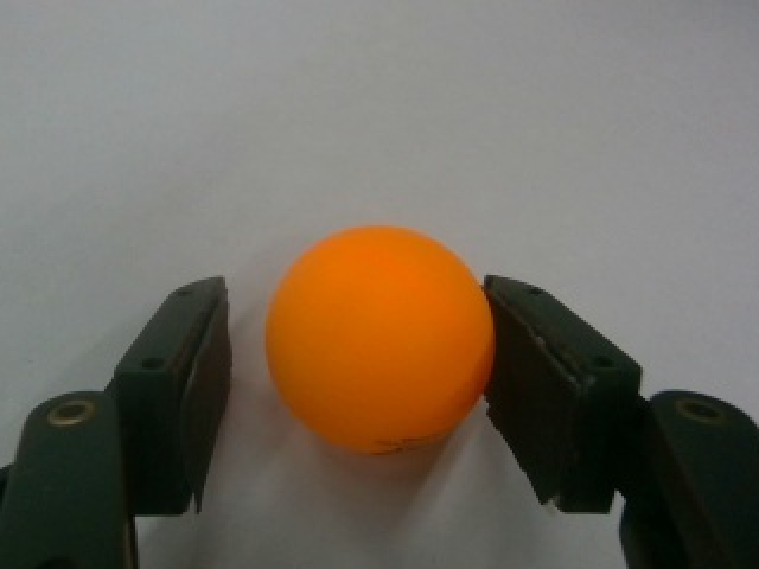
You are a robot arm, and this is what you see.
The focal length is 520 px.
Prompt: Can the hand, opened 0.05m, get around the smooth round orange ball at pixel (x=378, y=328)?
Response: yep

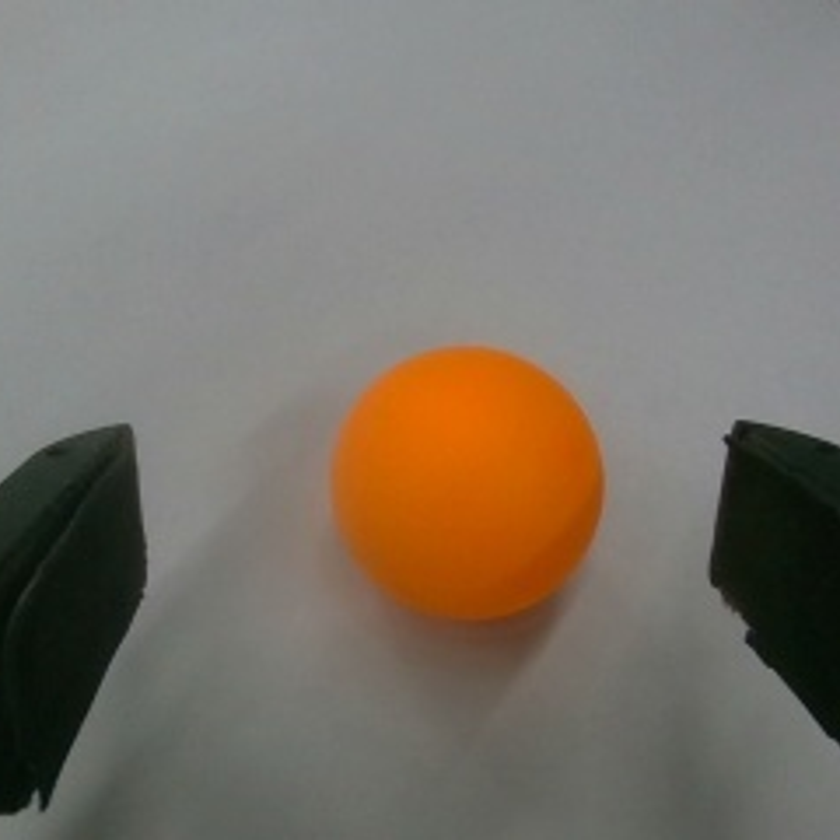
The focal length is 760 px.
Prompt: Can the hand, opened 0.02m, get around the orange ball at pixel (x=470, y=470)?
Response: nope

